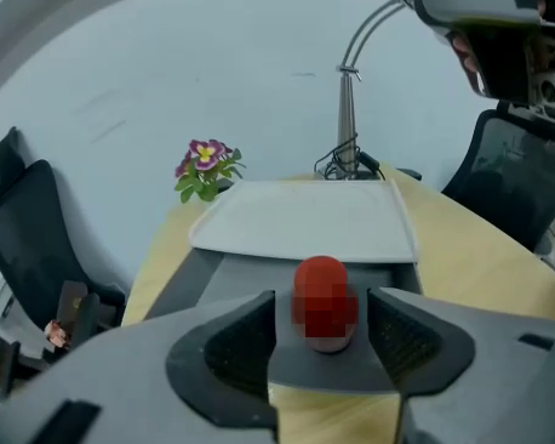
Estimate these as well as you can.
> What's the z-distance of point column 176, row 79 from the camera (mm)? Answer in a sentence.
In this image, the depth of point column 176, row 79 is roughly 421 mm.
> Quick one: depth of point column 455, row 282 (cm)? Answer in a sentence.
The estimated depth of point column 455, row 282 from the camera is 14.6 cm.
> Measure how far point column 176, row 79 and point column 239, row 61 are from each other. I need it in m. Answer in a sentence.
The vector from point column 176, row 79 to point column 239, row 61 has a length of 0.187 m.
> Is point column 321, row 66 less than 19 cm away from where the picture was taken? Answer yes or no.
No.
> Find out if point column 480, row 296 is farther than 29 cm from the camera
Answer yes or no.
No.
